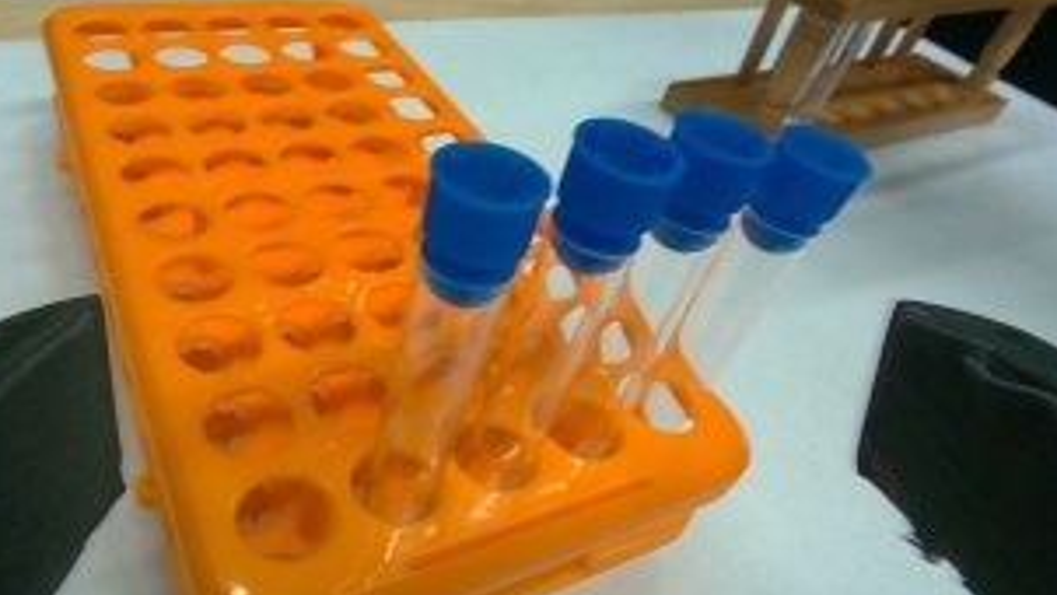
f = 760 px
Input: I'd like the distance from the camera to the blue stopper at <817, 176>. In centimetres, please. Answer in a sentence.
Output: From where the picture was taken, the blue stopper at <817, 176> is about 12.8 centimetres away.
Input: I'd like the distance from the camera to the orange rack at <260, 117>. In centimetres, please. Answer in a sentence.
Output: From where the picture was taken, the orange rack at <260, 117> is about 24.1 centimetres away.
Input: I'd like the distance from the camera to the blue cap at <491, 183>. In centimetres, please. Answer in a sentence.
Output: From where the picture was taken, the blue cap at <491, 183> is about 10.4 centimetres away.
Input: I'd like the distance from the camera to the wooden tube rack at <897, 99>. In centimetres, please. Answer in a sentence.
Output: From where the picture was taken, the wooden tube rack at <897, 99> is about 43.9 centimetres away.
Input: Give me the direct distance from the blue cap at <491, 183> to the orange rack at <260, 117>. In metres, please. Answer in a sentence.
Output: A straight line from the blue cap at <491, 183> to the orange rack at <260, 117> would be 0.155 metres long.
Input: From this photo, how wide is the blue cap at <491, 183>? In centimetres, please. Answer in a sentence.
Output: To fit around the blue cap at <491, 183>, the fingers should spread 1.5 centimetres.
